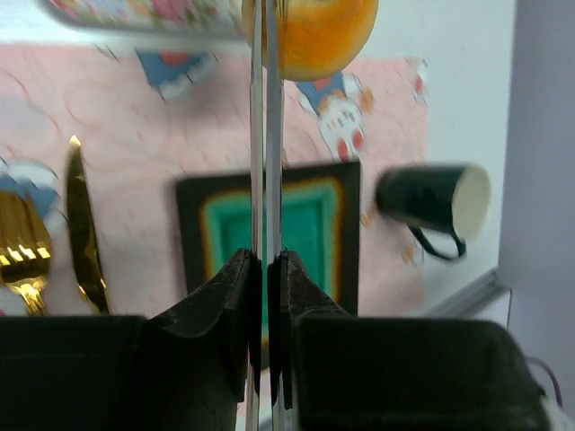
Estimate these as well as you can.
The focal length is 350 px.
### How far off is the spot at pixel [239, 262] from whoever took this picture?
Approx. 124 mm.

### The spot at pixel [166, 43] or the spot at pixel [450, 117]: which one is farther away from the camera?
The spot at pixel [450, 117].

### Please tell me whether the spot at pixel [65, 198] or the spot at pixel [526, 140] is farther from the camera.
The spot at pixel [526, 140].

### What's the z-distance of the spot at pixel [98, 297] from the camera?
Approx. 273 mm.

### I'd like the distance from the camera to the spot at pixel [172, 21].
Approx. 270 mm.

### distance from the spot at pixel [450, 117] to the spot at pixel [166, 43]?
Approx. 424 mm.

